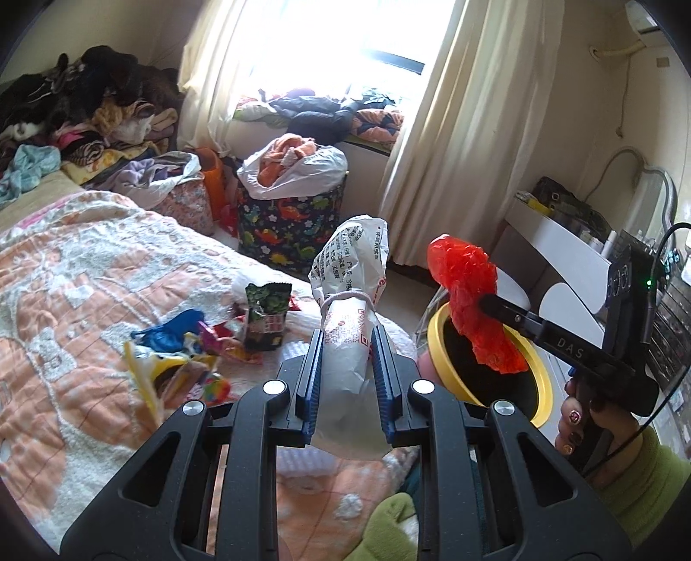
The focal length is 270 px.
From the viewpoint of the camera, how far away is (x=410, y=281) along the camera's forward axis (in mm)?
1548

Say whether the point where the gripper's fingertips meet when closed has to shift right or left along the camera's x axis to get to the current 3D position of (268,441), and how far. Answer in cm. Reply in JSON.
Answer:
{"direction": "left", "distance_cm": 2.0}

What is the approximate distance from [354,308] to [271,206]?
3.504ft

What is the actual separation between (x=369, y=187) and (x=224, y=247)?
3.589 ft

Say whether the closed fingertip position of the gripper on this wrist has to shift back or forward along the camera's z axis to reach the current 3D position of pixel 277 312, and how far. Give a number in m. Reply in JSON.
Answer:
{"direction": "forward", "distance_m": 0.154}

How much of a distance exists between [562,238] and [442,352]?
786 mm

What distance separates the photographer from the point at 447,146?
1.10m

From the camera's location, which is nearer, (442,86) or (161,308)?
(161,308)

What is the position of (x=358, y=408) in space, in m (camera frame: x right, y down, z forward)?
(0.005, 0.052, 0.095)

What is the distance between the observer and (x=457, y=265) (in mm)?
204

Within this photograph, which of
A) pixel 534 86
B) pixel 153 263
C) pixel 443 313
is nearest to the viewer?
pixel 153 263

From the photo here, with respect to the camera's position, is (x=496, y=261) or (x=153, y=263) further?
(x=496, y=261)

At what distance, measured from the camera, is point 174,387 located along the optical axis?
0.19 m

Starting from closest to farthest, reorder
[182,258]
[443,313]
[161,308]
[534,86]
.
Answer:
[161,308] < [182,258] < [443,313] < [534,86]

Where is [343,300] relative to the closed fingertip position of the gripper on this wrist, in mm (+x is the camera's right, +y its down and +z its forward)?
(-1, -22, 3)

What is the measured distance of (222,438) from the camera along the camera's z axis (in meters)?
0.06

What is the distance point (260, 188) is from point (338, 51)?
1.57 metres

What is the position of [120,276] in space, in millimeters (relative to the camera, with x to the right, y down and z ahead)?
(-325, 3, 284)

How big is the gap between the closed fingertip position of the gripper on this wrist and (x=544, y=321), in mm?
135

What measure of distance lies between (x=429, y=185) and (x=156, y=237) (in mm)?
1176

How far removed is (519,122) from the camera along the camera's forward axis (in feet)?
3.10

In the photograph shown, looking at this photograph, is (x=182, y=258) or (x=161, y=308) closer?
(x=161, y=308)

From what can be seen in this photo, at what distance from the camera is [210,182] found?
1.29m

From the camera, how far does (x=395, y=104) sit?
1284mm

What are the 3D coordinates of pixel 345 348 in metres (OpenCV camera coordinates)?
(0.000, 0.030, 0.106)

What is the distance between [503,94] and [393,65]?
111.4cm

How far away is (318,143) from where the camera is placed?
4.205 feet
